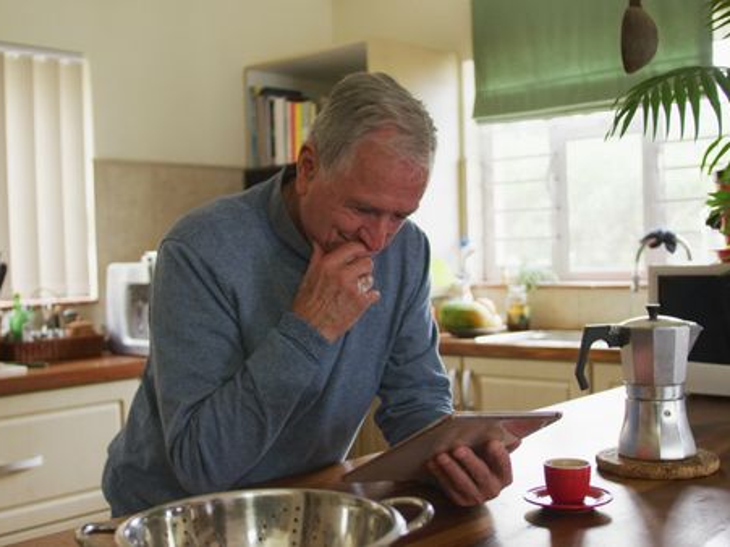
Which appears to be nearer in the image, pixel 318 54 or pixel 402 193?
pixel 402 193

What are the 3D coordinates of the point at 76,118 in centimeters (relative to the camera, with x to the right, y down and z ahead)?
(-107, -58, 358)

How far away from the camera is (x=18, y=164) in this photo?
3424mm

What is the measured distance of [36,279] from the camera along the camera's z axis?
11.4ft

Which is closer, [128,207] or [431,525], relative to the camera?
[431,525]

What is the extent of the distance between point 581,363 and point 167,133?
8.95ft

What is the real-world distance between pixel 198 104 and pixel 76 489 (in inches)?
68.1

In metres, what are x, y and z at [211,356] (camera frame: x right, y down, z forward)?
(-0.20, 0.11, 1.28)

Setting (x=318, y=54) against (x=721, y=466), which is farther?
(x=318, y=54)

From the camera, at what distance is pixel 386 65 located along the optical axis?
3700 mm

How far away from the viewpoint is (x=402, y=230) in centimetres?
161

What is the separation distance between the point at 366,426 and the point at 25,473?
1.22 meters

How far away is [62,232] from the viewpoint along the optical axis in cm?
355

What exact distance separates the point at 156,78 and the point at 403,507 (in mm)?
2970

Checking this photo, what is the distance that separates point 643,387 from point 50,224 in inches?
103

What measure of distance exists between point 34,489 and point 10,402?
270mm

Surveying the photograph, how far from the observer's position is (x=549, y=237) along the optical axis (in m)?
3.89

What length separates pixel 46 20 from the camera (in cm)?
347

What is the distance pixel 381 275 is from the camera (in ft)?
5.11

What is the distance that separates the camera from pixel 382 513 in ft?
2.91

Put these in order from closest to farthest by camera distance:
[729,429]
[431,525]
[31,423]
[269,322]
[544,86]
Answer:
[431,525] → [269,322] → [729,429] → [31,423] → [544,86]

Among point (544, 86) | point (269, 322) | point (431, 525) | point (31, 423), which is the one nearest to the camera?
point (431, 525)

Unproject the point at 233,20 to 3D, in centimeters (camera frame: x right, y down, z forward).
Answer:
(-55, -107, 409)
